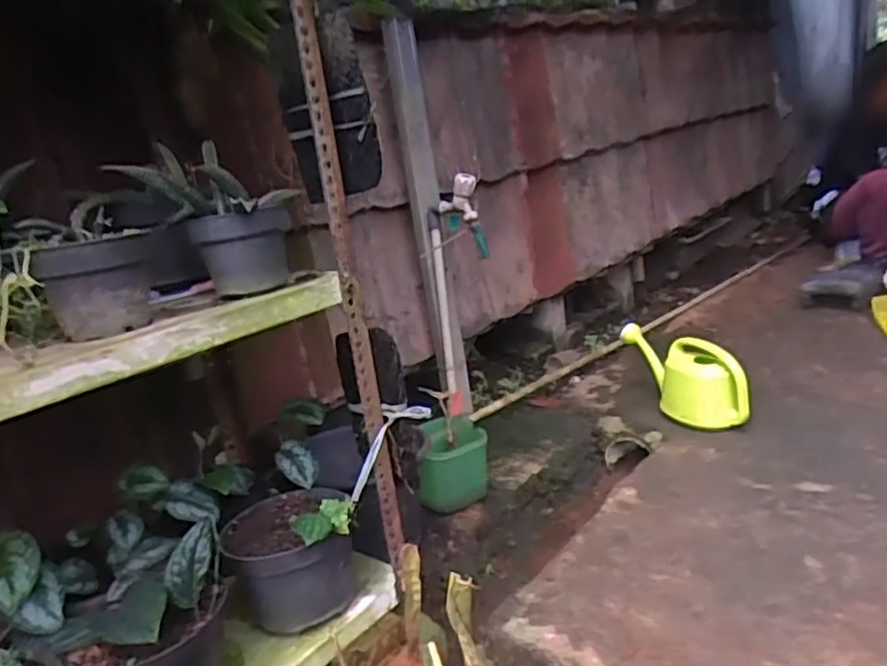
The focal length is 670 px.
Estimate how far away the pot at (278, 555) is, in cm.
90.7
